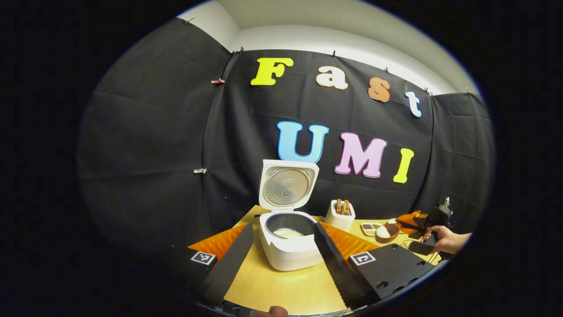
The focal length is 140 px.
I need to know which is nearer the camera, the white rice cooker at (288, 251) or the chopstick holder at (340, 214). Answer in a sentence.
The nearer to the camera, of the white rice cooker at (288, 251) and the chopstick holder at (340, 214), is the white rice cooker.
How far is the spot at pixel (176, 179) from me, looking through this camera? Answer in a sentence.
The distance between the lens and the spot at pixel (176, 179) is 66.8 cm.
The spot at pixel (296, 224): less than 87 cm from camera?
yes
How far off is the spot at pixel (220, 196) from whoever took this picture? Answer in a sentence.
The estimated depth of the spot at pixel (220, 196) from the camera is 98.9 cm.
